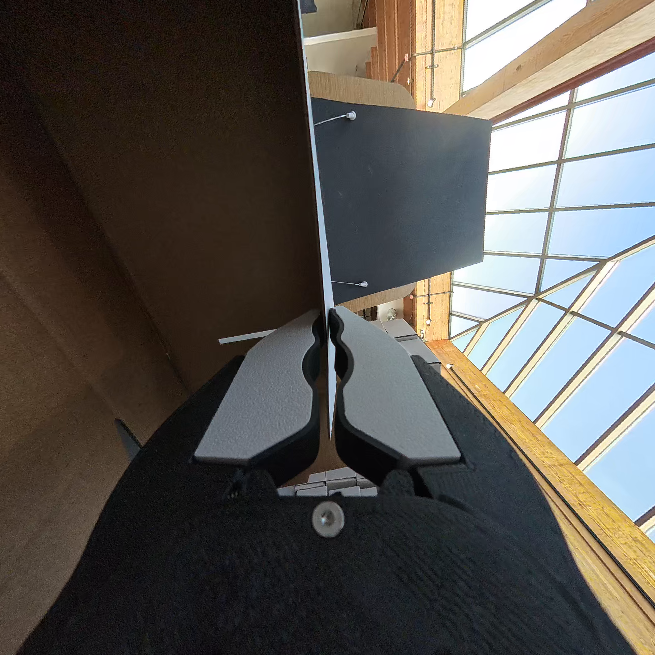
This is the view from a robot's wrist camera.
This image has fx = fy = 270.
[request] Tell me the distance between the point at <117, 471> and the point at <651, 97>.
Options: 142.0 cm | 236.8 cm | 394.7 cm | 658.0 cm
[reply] 658.0 cm
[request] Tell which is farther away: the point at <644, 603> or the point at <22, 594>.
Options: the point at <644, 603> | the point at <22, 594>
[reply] the point at <644, 603>
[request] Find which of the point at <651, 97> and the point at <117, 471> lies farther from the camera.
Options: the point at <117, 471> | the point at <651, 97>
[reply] the point at <651, 97>
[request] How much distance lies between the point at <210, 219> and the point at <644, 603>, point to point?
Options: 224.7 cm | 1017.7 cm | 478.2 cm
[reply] 478.2 cm
